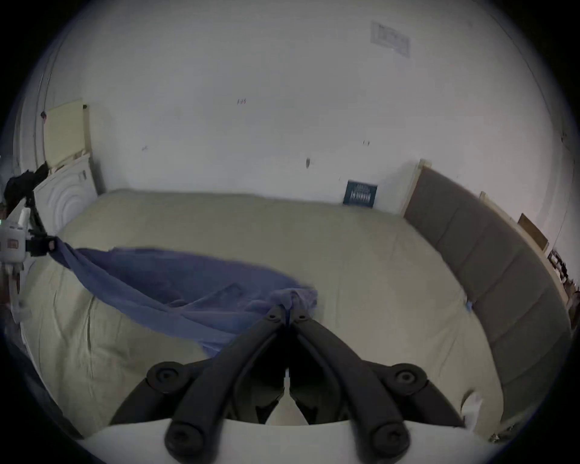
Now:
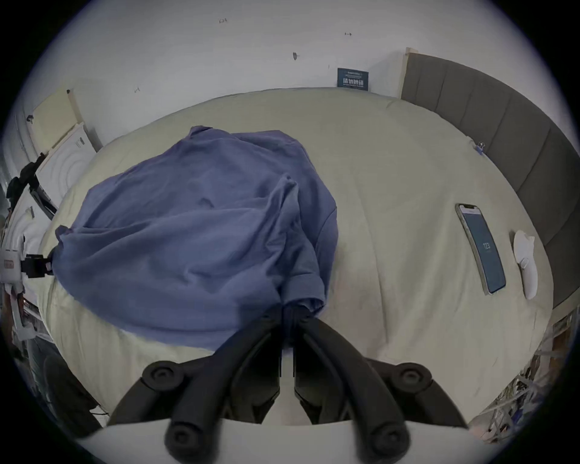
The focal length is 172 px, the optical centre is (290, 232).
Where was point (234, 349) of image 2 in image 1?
on the gripper
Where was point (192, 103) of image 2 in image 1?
[196, 188]
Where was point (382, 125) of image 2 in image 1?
[381, 312]
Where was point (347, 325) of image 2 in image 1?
out of view
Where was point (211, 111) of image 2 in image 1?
[211, 234]
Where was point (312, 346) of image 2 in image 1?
on the gripper
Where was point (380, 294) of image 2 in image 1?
out of view
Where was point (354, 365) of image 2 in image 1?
on the gripper
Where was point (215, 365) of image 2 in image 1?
on the gripper
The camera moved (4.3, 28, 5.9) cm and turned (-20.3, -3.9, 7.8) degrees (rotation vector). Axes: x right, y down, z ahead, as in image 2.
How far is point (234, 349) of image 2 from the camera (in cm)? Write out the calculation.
Same point in image 1: it moves with the camera, so can't triangulate
Depth by eye ≈ 6.2 cm
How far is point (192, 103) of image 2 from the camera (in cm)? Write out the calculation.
Same point in image 1: (196, 188)
Lens distortion: too large to triangulate
Depth by eye ≈ 69.9 cm
